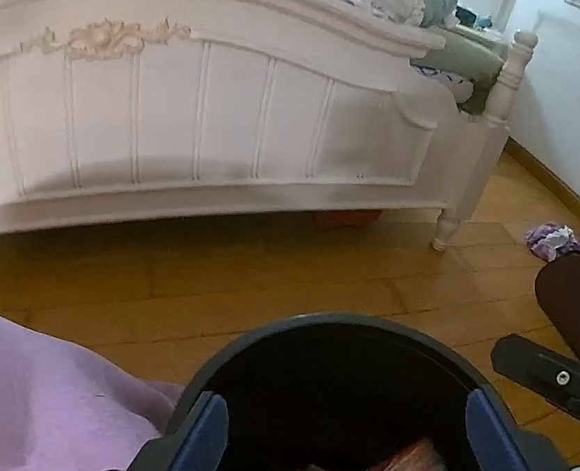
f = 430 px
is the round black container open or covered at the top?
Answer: open at the top
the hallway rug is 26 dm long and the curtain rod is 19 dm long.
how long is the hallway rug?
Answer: 26 dm
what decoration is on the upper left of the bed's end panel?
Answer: a carved, scrolling leafy design
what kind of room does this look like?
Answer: it looks like a bedroom with a bed in it.
how far the black round bin seen at (329, 323) from the wooden floor seen at (232, 270)
Answer: 28.0 in
Of the two, the black round bin seen at (329, 323) and the spot at (506, 132), which one is farther back?
Answer: the spot at (506, 132)
